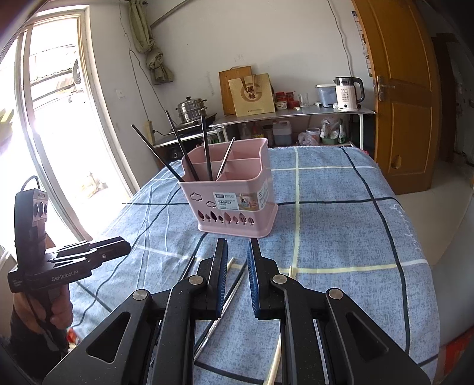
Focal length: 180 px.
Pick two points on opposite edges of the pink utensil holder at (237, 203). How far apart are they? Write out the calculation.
True size ~ 17.5 cm
Edges: (220, 143), (234, 235)
Size in the image = sqrt((234 - 220)**2 + (235 - 143)**2) = 93 px
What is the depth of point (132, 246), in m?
0.354
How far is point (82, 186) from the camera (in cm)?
295.2
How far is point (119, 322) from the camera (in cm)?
4.8
